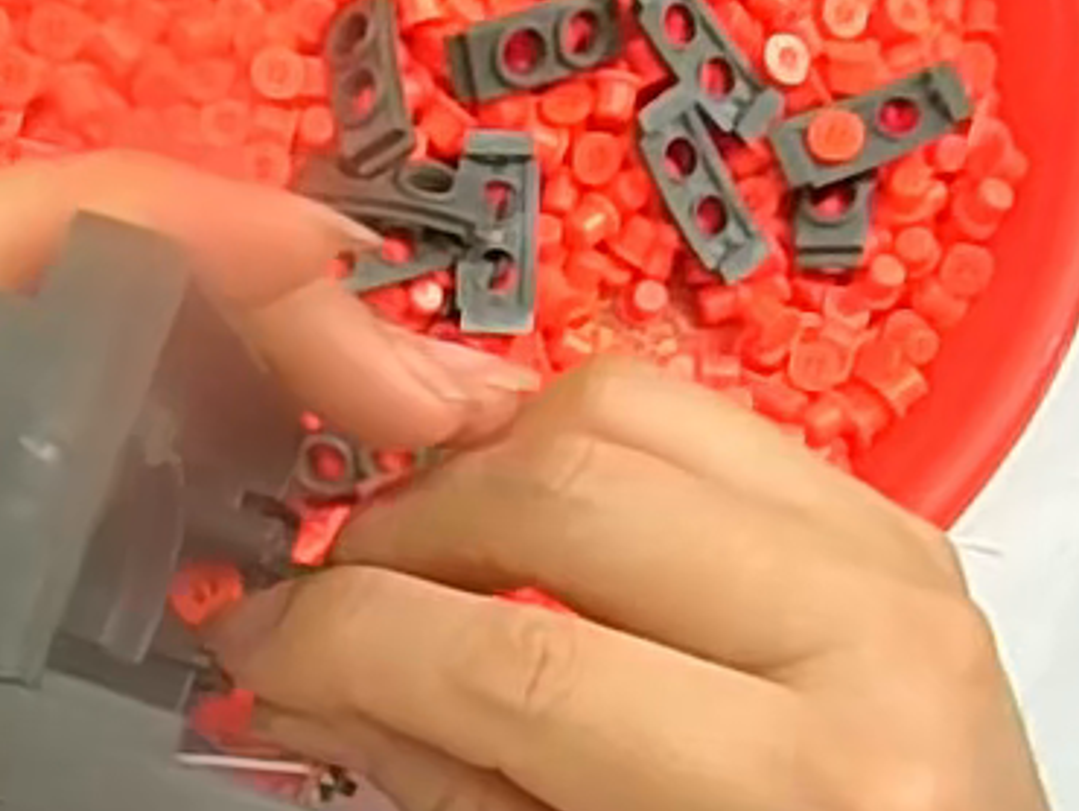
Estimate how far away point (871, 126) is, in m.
0.290
